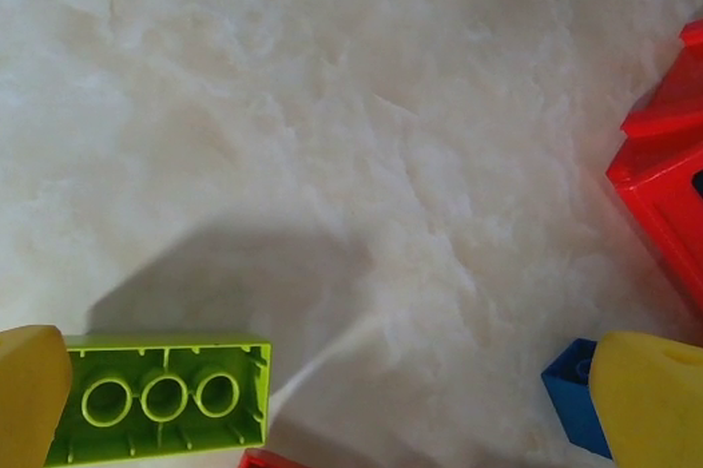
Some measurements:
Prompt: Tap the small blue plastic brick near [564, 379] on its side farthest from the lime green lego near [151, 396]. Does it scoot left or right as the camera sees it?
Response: left

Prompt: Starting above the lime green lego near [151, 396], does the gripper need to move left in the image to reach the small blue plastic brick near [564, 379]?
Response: no

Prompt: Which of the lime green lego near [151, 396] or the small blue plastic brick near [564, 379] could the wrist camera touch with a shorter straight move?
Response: the lime green lego

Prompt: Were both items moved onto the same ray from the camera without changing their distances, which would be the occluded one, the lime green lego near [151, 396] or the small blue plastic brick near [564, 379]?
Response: the small blue plastic brick

